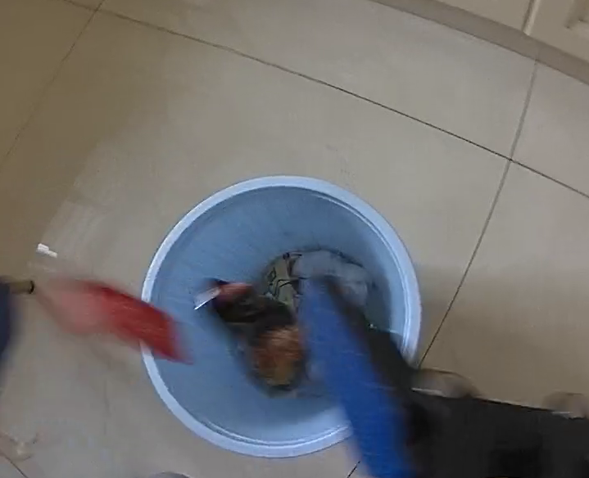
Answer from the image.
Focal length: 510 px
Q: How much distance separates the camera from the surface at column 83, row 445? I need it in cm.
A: 72.6
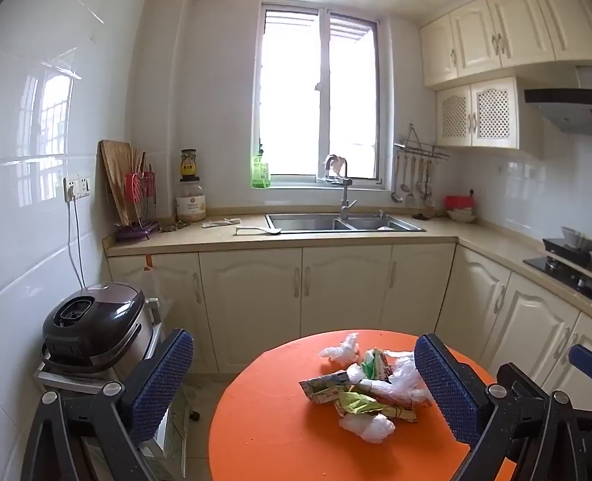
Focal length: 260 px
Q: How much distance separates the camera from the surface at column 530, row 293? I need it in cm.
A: 83.9
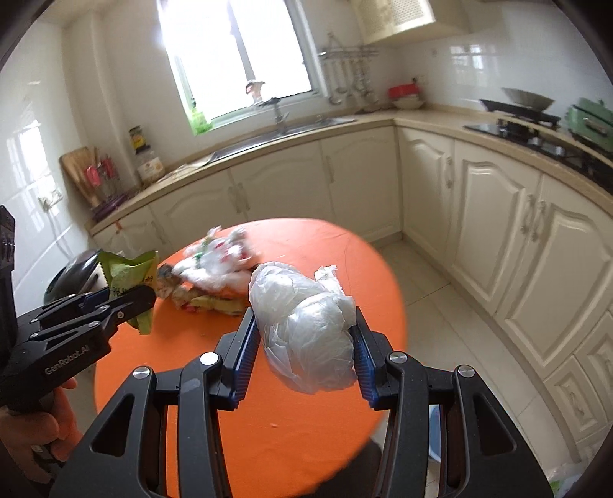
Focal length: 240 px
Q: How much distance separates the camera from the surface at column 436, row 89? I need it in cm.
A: 112.5
